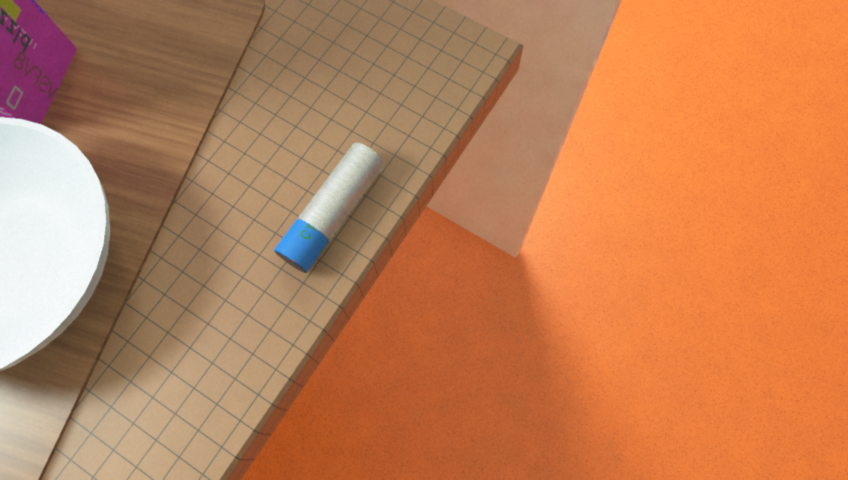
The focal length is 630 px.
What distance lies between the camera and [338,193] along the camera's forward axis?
28.9 cm

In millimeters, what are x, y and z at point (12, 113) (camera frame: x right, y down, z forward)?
(-198, -61, 301)

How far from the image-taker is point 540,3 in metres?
0.56

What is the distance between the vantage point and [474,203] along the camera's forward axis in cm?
105.9

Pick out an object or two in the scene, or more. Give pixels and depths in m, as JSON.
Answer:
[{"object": "battery", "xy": [329, 207], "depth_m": 0.287}]

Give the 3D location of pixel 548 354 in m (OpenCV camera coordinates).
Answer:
(0.222, 0.204, 1.112)

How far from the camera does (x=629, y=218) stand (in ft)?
3.92

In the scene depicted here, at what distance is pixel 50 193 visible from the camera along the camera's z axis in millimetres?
301

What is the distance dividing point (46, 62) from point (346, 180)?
0.17 meters

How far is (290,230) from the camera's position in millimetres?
286

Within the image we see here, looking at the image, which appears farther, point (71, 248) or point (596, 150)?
point (596, 150)

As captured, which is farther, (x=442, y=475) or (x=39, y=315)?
(x=442, y=475)

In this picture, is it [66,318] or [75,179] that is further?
[75,179]

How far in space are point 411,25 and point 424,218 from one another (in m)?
0.86

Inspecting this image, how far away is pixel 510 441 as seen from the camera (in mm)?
1066

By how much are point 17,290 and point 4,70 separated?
10.3 cm

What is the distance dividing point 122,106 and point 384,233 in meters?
0.15

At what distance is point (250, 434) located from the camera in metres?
0.27
